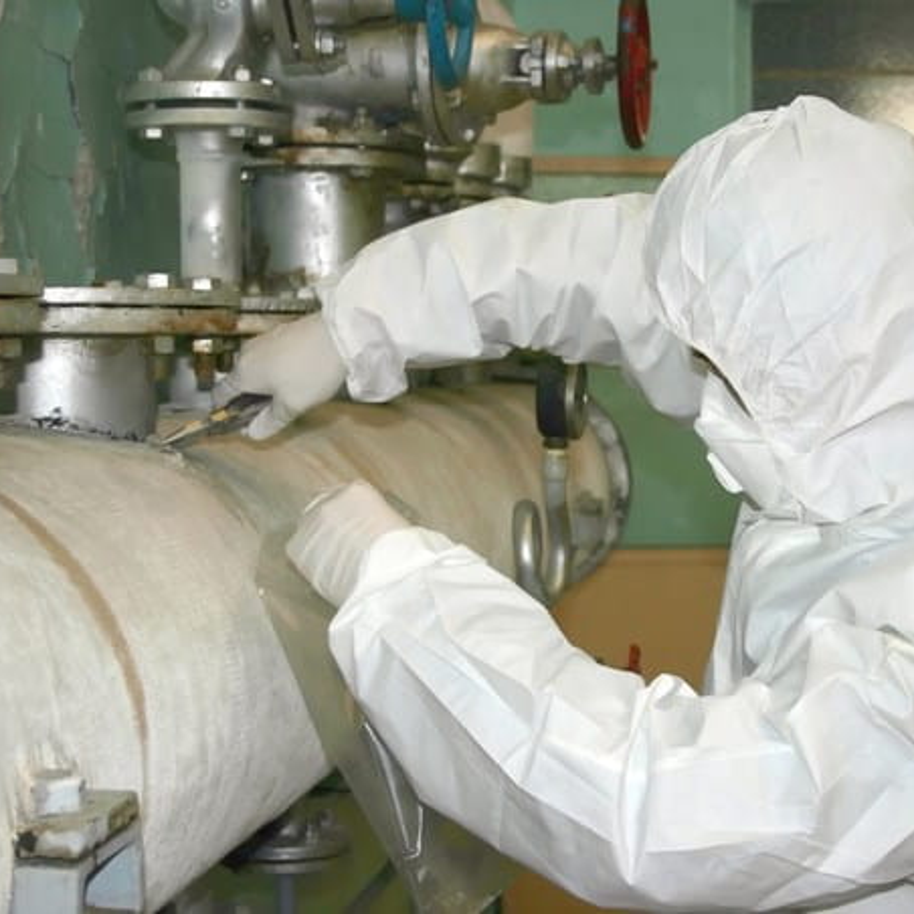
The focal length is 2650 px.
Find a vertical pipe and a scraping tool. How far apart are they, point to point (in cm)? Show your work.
Vertical pipe: pixel (211, 205), depth ≈ 232.7 cm
Scraping tool: pixel (219, 421), depth ≈ 213.6 cm
Difference across the image ≈ 19.5 cm
Depth difference = 232.7 - 213.6 = 19.1 cm
Distance = √(difference across the image² + depth difference²) = √(19.5² + 19.1²) = 27.3 cm
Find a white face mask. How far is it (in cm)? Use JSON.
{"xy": [739, 449], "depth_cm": 206.2}
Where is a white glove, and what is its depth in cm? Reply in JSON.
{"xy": [286, 373], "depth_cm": 217.9}
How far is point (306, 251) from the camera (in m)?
2.551
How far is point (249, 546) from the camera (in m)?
1.940
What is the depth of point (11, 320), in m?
1.869
